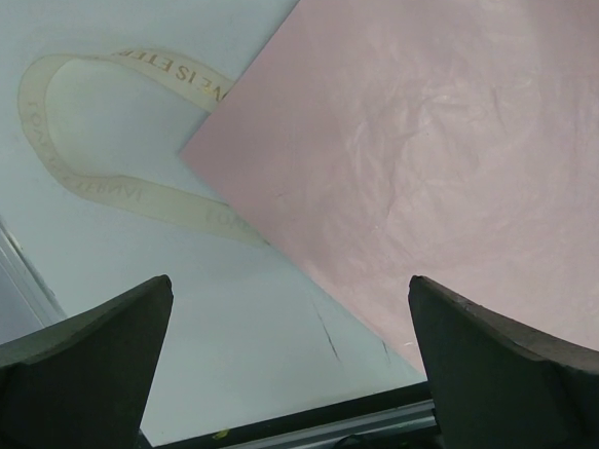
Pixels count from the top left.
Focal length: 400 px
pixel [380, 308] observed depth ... 12.1 inches
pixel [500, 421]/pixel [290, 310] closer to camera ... pixel [500, 421]
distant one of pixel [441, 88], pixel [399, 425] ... pixel [399, 425]
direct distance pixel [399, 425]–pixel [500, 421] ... 11.8 inches
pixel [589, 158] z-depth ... 10.4 inches
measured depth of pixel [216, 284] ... 12.2 inches
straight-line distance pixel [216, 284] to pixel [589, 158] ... 10.7 inches
